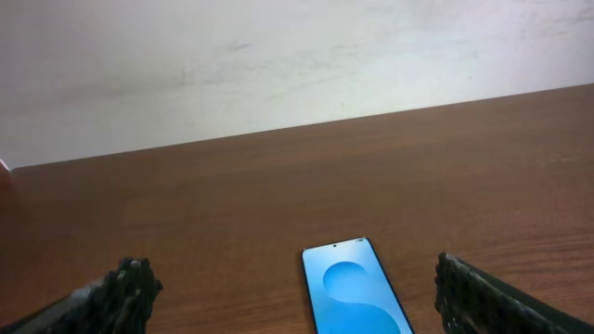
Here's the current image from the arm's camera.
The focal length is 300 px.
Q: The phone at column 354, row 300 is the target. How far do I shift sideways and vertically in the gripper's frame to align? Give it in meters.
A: Move 0.051 meters to the right and 0.150 meters down.
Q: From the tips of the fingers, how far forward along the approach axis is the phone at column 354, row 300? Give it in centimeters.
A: Roughly 11.6 centimeters ahead of the tips.
